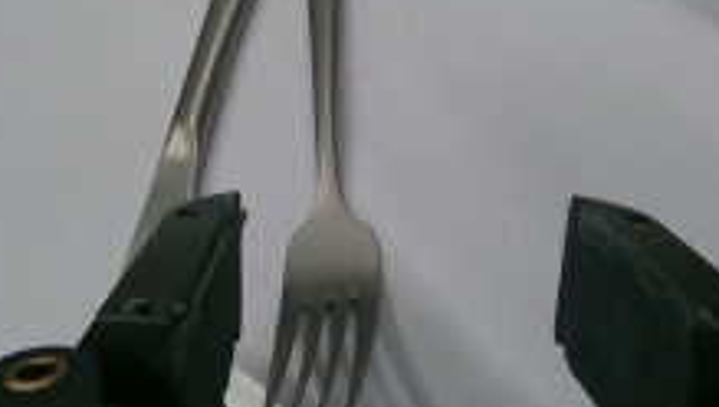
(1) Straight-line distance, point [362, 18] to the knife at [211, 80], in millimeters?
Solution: 49 mm
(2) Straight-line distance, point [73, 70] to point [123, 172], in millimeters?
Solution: 49 mm
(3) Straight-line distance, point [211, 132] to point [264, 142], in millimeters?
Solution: 17 mm
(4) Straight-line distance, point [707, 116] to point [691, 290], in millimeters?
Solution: 115 mm
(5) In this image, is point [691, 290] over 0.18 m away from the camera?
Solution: No
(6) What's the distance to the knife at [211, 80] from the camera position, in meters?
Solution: 0.207 m
